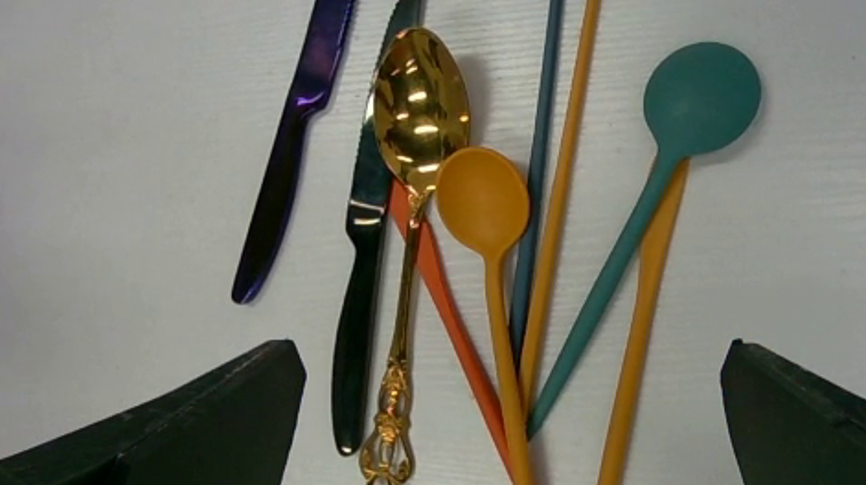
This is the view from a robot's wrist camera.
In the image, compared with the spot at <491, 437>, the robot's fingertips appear higher.
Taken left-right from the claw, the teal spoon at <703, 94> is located 7 centimetres right.
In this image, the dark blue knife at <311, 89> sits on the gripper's left.
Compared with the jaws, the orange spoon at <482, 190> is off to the left.
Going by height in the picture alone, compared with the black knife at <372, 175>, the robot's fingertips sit lower.
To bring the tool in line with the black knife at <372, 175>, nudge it left.
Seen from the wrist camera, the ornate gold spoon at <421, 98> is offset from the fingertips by 3 centimetres left.
